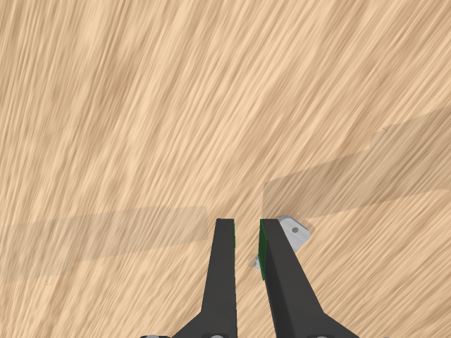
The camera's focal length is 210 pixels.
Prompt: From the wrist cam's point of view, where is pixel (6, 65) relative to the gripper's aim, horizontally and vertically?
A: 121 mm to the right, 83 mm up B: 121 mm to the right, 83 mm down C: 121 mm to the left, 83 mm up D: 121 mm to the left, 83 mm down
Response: C

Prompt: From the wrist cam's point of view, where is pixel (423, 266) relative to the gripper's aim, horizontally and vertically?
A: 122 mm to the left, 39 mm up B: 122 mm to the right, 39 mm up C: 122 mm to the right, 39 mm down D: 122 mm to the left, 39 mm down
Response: C

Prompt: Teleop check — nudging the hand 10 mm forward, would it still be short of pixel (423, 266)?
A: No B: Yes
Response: B

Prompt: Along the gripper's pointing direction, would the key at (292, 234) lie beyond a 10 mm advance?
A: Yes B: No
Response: A

